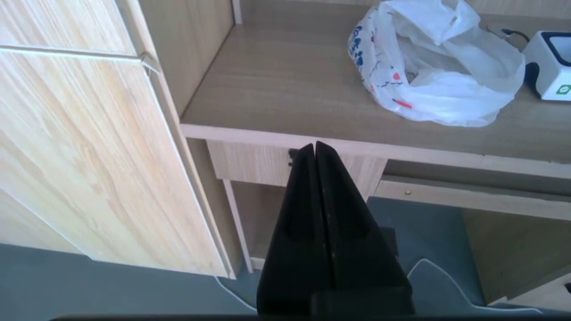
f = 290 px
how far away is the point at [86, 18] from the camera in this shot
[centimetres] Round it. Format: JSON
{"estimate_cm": 34}
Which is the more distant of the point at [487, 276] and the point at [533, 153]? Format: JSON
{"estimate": "point at [487, 276]"}
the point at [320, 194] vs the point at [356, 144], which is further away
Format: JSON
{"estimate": "point at [356, 144]"}
